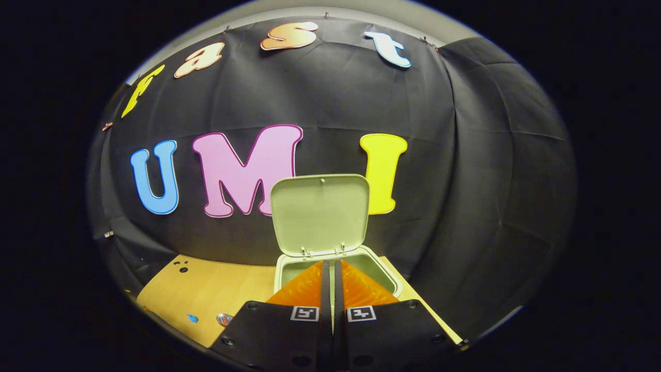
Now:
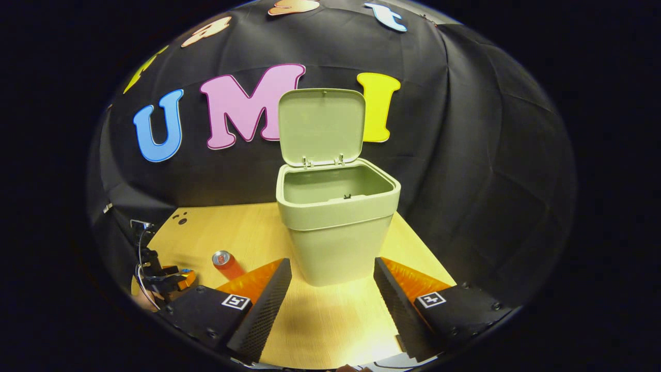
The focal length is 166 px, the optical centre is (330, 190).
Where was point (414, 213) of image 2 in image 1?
[420, 272]
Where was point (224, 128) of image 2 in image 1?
[221, 197]
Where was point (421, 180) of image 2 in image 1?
[428, 241]
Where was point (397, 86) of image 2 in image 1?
[404, 146]
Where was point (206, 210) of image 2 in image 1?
[207, 264]
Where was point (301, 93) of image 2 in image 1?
[296, 181]
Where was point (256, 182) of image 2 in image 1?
[256, 247]
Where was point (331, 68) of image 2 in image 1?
[332, 131]
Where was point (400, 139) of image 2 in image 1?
[406, 204]
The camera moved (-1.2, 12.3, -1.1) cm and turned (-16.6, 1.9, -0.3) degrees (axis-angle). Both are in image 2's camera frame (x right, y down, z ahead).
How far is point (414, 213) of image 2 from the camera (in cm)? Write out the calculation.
Same point in image 1: (420, 272)
Lens distortion: too large to triangulate
Estimated depth ≈ 76.4 cm
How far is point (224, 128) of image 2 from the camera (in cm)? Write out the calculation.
Same point in image 1: (221, 197)
Lens distortion: too large to triangulate
Estimated depth ≈ 43.1 cm
